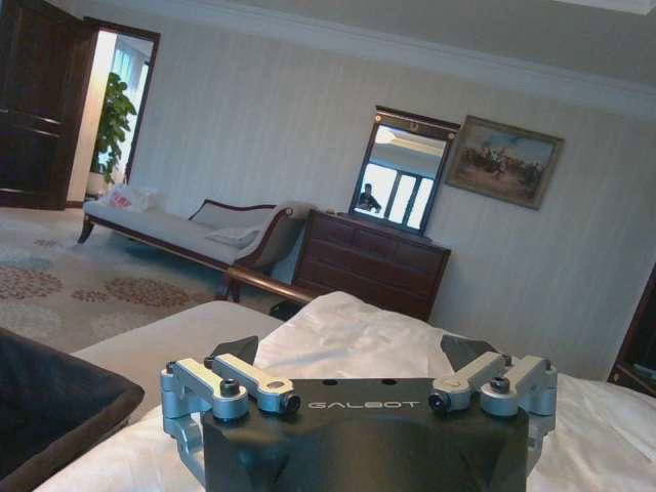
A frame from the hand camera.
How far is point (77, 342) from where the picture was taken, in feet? 8.4
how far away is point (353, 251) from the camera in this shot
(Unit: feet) 14.1
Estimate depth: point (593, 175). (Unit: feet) 14.5
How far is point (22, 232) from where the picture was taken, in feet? 14.2
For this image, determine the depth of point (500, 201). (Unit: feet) 15.1
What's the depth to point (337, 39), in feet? 15.6
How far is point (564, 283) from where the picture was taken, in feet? 15.0
